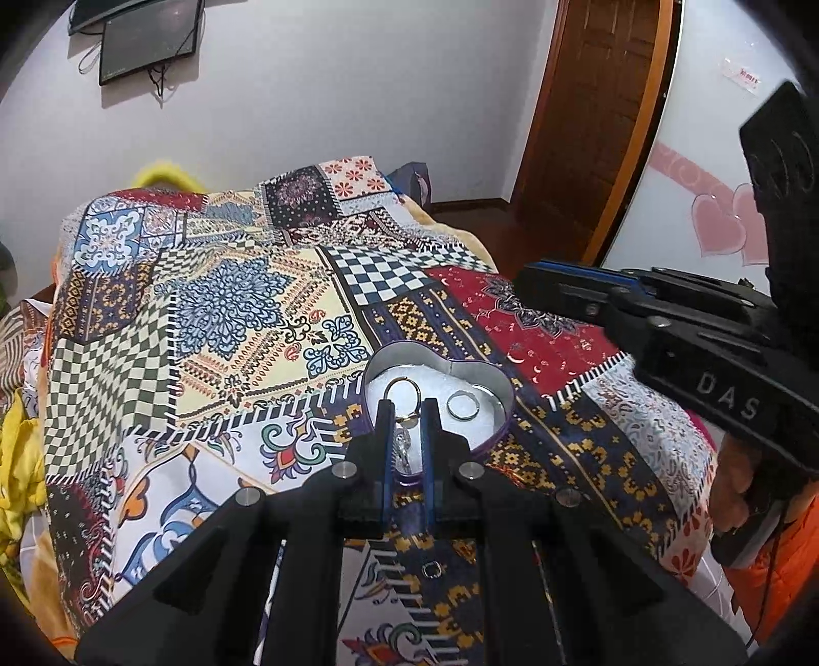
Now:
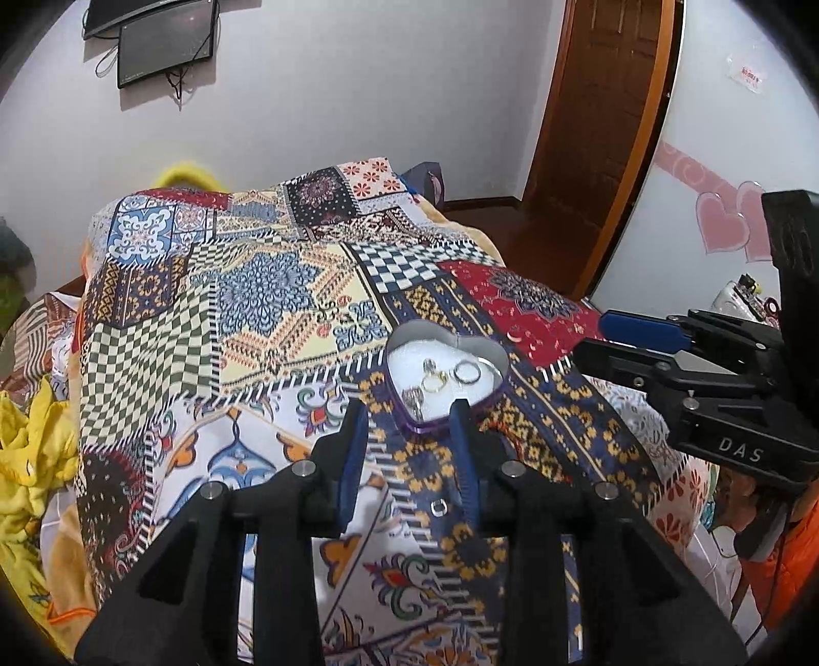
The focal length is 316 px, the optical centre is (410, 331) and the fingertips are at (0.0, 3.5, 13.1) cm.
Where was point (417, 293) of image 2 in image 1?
[403, 306]
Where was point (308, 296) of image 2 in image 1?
[276, 311]
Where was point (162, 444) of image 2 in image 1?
[116, 485]
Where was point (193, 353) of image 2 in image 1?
[149, 377]
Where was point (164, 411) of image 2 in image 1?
[117, 447]
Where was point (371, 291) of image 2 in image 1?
[348, 304]
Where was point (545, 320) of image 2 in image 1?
[550, 337]
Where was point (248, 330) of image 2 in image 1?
[207, 351]
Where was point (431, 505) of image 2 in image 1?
[422, 567]
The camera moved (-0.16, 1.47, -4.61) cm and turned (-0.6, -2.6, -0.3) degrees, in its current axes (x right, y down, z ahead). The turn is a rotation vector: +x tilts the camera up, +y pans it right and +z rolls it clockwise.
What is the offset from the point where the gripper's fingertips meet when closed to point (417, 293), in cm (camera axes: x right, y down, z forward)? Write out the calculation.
Match in image 1: (403, 306)
Lens distortion: small
With the camera's turn undone = (403, 306) rotated by (0.6, 2.6, 0.3) degrees = (417, 303)
Shift in y = 303 - 293 = 10 px
Pixels from centre = 303 - 331 = -28 px
Depth = (focal length × move down - pixels from centre × move ahead) / shift = (316 × 1.47 - (-28) × (-4.61)) / 10 = (464.52 - 129.08) / 10 = 335.44 / 10 = 33.5 cm
Right of the camera = (x - centre x) × depth / focal length = (417 - 410) × 33.5 / 316 = 0.7 cm
Down from the camera = (y - centre y) × depth / focal length = (293 - 331) × 33.5 / 316 = -4.0 cm
Offset = (right, down, depth) - fingertips = (0.7, -4.0, 33.5) - (0.0, 3.5, 13.1) = (0.7, -7.5, 20.4) cm
Would closing now pinch that exact spot? no
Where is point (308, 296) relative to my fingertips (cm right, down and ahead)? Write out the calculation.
Match in image 1: (276, 311)
Lens distortion: too large to triangulate
Depth ≈ 31.4 cm
Right of the camera ≈ -10.5 cm
Down from the camera ≈ -3.5 cm
Offset = (right, down, depth) - fingertips = (-10.5, -3.5, 31.4) - (0.0, 3.5, 13.1) = (-10.5, -7.0, 18.3) cm
Would closing now pinch that exact spot? no
